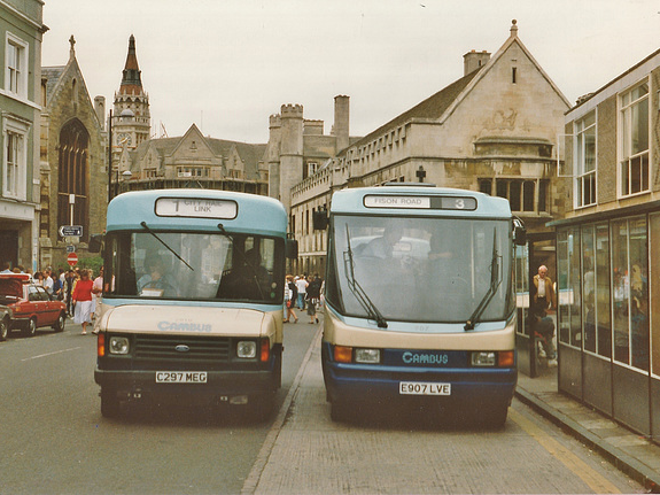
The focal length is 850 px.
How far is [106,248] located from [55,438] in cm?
251

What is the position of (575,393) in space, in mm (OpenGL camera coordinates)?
(3182, -1888, -10999)

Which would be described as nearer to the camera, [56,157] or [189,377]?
[189,377]

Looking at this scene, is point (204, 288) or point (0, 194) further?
point (0, 194)

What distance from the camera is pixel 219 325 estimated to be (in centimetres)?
903

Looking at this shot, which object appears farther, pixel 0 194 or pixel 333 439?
pixel 0 194

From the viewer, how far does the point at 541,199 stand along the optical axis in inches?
1925

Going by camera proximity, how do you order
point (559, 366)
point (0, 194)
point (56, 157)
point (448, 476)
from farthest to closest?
point (56, 157)
point (0, 194)
point (559, 366)
point (448, 476)

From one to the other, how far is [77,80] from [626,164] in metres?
48.9

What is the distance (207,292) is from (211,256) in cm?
42

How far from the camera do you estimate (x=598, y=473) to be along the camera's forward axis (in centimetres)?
722

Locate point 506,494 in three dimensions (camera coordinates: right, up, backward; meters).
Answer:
(1.33, -1.85, -6.37)

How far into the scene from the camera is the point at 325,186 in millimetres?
71874

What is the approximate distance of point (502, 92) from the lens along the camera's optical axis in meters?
50.7

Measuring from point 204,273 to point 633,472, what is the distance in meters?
5.04

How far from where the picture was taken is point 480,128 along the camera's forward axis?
50206mm

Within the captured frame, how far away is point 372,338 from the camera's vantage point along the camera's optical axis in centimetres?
917

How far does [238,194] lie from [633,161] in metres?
18.2

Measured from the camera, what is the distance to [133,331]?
890 centimetres

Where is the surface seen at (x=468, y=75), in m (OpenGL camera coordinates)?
(8.95, 11.10, -54.74)

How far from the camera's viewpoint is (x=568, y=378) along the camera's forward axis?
11.4 meters

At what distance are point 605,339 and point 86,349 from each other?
1237cm

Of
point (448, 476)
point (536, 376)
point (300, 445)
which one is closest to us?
point (448, 476)
